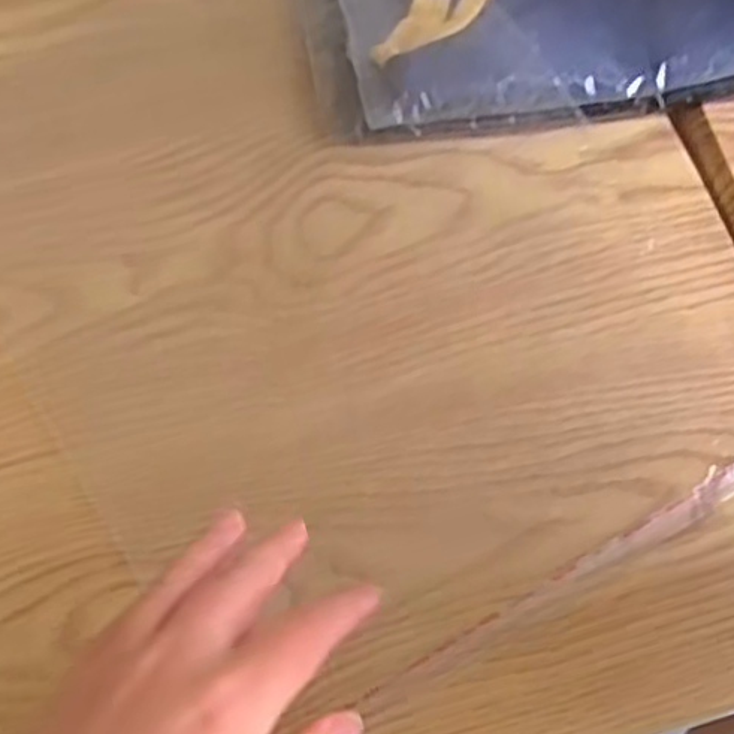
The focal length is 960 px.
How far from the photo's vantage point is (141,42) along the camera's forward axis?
55.8 centimetres

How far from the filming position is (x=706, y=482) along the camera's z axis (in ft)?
1.403

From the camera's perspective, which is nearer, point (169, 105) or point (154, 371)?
point (154, 371)

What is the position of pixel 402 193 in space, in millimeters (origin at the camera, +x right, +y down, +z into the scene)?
(19, -84, 517)

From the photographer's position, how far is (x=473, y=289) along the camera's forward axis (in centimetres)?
48.5

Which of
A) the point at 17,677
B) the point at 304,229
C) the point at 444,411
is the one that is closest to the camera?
the point at 17,677

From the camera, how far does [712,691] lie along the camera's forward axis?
373 millimetres

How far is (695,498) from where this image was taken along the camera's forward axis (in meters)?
0.424

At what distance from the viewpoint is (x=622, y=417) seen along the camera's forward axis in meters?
0.449

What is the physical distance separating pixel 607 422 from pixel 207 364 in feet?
0.621

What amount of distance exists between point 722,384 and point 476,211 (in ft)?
0.498

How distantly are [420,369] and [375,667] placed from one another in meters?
0.146

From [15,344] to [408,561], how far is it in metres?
0.213

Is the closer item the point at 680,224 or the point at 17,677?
the point at 17,677

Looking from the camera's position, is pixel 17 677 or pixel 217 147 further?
pixel 217 147

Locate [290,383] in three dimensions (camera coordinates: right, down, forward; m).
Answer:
(-0.035, 0.011, 0.457)

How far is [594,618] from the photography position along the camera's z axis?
0.391 m

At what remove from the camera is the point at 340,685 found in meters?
0.376

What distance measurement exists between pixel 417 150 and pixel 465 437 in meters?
0.171

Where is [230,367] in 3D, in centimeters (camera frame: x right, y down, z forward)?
(-6.3, 0.3, 46.1)

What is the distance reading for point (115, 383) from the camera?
17.81 inches

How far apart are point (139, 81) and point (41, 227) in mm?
99

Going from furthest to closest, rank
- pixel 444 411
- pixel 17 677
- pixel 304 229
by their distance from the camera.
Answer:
pixel 304 229 → pixel 444 411 → pixel 17 677
